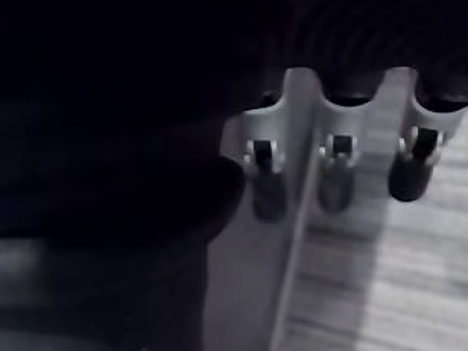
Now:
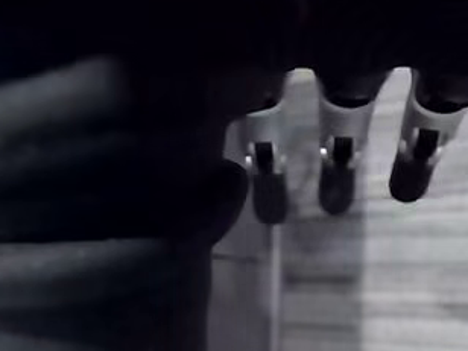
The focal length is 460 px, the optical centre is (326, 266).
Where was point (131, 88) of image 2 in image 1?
on the gripper
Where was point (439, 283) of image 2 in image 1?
[457, 259]
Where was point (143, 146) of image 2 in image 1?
on the gripper
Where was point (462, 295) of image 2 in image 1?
out of view
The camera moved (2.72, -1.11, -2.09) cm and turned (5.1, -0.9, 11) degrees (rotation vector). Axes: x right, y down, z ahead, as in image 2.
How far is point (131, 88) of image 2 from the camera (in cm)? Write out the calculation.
Match in image 1: it moves with the camera, so can't triangulate
Depth by eye ≈ 4.4 cm
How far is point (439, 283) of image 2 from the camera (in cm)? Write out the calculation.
Match in image 1: (457, 259)
Lens distortion: small
Without the rotation = (457, 259) rotated by (-5.1, 0.9, -11) degrees = (465, 274)
Shift in x = 465 − 439 = 26 px
Pixels from centre = 465 − 326 = 139 px
Depth = (focal length × move right − pixels from centre × move ahead) / shift = (460 × 2.72 − 139 × (-2.09)) / 26 = (1251.2 − (-290.51)) / 26 = 1541.71 / 26 = 59.3 cm
